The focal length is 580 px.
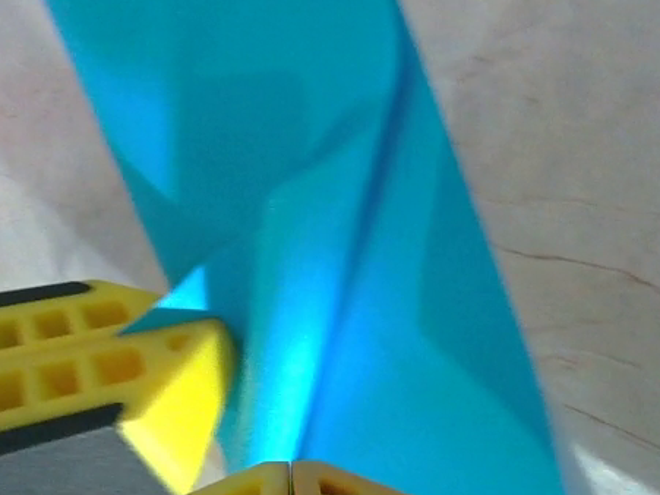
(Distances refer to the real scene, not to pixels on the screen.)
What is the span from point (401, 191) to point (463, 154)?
1.3cm

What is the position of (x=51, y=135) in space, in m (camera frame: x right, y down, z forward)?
(-0.090, -0.036, 0.181)

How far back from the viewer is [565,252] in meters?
0.087

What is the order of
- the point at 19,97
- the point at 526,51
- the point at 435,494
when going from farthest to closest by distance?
1. the point at 19,97
2. the point at 435,494
3. the point at 526,51

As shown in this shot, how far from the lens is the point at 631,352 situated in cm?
8.5

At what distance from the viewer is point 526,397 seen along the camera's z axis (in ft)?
0.320

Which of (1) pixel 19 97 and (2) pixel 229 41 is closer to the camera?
(2) pixel 229 41

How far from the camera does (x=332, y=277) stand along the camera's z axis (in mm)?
114

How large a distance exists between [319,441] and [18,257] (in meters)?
0.167

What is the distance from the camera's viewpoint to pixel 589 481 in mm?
94

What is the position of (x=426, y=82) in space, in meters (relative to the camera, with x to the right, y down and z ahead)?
(0.015, -0.026, 0.094)

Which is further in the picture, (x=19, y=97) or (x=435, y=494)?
(x=19, y=97)

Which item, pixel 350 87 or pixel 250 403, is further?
pixel 250 403

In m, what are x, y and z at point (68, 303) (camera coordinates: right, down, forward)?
(-0.064, 0.014, 0.135)

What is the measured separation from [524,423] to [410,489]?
0.034m

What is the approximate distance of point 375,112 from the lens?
101 mm

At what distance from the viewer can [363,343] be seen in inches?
4.55

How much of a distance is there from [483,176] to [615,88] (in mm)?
21

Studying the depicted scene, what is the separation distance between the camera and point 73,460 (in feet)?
0.341

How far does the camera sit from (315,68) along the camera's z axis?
4.21 inches

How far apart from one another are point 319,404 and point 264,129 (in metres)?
0.061

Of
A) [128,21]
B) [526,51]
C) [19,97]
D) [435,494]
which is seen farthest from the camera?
[19,97]
